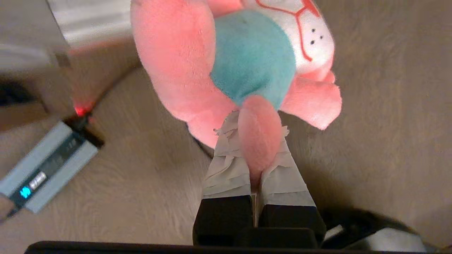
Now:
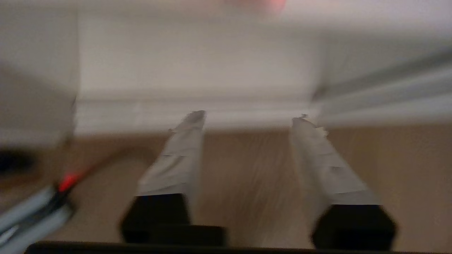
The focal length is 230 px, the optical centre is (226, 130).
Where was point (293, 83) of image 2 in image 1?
out of view
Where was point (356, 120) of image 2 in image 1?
out of view
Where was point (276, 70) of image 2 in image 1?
out of view
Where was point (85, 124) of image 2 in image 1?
[74, 30]
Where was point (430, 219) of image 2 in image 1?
out of view
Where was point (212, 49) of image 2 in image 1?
out of view
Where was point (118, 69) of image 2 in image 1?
out of view
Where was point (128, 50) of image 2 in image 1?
out of view
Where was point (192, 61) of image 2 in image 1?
out of view
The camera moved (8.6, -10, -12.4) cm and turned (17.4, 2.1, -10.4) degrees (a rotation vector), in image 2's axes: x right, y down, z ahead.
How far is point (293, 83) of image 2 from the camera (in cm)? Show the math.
Match in image 1: out of view, so can't triangulate
Estimated depth ≈ 81.7 cm
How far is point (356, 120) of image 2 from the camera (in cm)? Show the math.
Match in image 1: out of view, so can't triangulate
Estimated depth ≈ 97.7 cm
